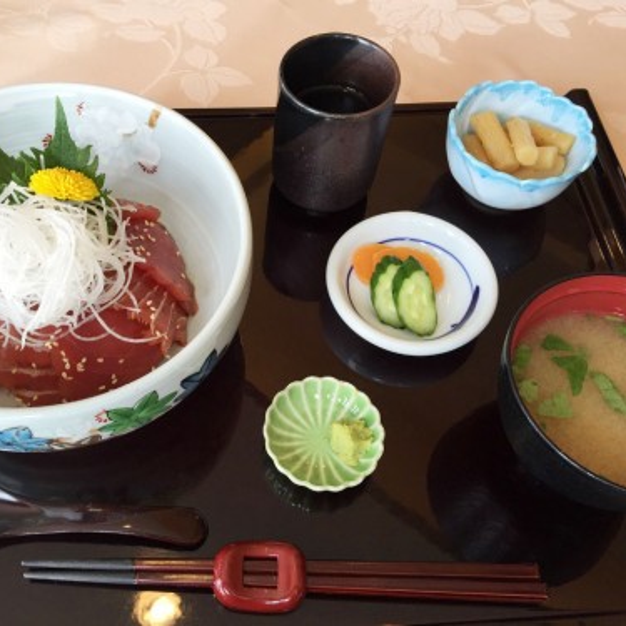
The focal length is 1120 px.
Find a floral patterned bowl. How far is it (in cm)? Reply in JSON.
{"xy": [516, 107], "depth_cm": 62.0}
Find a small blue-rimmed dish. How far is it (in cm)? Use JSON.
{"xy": [451, 296], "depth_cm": 57.5}
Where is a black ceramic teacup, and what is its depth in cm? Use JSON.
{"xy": [333, 119], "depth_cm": 55.0}
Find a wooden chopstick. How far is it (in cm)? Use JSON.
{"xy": [318, 575], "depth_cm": 47.8}
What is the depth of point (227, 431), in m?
0.525
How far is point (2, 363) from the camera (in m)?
0.513
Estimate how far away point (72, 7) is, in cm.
71.9
